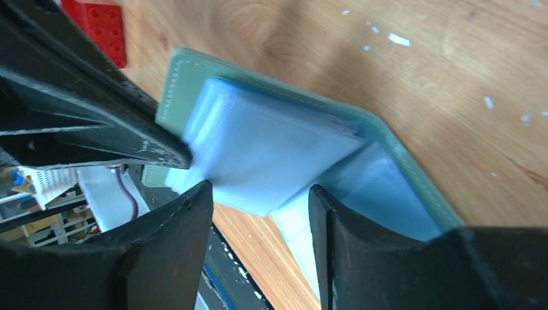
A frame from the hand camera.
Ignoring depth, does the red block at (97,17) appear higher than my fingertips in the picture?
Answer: Yes.
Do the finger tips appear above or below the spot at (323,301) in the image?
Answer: The finger tips appear above the spot at (323,301) in the image.
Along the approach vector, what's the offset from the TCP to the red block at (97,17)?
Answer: About 192 millimeters, forward only.
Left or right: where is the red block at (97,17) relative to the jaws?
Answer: Left.
